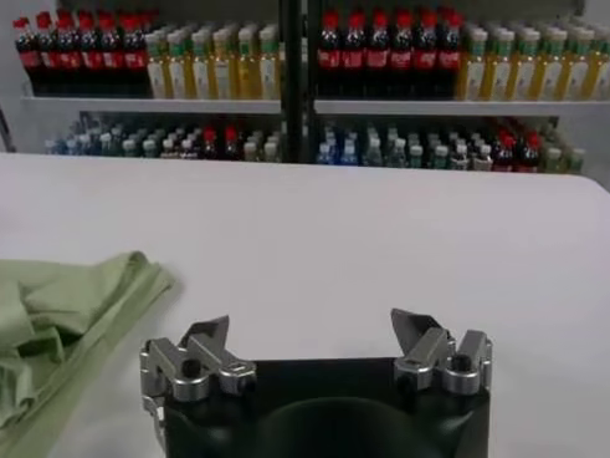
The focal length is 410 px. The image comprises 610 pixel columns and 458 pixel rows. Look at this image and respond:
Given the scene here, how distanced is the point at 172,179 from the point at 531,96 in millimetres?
1147

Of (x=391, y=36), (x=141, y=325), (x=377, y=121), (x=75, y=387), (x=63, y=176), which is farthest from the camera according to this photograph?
(x=377, y=121)

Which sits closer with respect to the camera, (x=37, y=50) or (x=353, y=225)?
(x=353, y=225)

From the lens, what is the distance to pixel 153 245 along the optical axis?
1.448 ft

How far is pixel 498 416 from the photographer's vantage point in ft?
0.88

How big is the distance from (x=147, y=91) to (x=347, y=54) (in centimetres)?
66.5

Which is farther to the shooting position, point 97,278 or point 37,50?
point 37,50

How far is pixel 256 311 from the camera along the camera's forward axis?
353 millimetres

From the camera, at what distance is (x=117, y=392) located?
283mm

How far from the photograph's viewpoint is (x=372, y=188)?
0.56 m

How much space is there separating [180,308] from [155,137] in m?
1.25

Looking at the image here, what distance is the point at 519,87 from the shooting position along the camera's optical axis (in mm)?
1233

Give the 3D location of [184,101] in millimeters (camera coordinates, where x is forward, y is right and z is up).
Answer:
(1310, -390, 411)

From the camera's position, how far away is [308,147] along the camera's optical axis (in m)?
1.30

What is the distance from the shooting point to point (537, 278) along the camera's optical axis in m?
0.39

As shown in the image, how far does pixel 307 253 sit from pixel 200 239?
0.398 ft

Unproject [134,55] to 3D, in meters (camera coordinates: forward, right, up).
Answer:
(1.279, -0.539, 0.548)

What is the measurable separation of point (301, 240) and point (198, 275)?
11.8 cm

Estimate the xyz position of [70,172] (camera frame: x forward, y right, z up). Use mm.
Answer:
(616, -359, 86)

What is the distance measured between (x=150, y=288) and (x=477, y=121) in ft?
4.63

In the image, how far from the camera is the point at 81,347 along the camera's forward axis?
307 millimetres

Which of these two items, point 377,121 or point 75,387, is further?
point 377,121

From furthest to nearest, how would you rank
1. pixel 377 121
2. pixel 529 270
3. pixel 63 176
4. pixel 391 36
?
pixel 377 121, pixel 391 36, pixel 63 176, pixel 529 270
